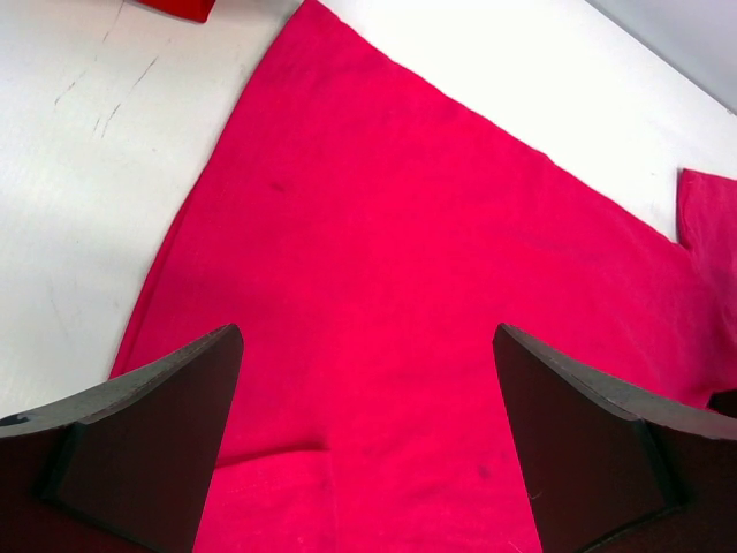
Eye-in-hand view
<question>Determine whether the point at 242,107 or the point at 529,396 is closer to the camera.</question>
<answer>point at 529,396</answer>
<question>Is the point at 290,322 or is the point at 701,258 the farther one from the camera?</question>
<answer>point at 701,258</answer>
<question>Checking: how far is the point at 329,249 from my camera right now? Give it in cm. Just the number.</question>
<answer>30.3</answer>
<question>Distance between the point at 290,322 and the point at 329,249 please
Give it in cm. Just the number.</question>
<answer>5.5</answer>
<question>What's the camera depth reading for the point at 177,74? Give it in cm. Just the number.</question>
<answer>27.8</answer>
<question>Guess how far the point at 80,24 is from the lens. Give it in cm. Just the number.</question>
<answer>26.0</answer>
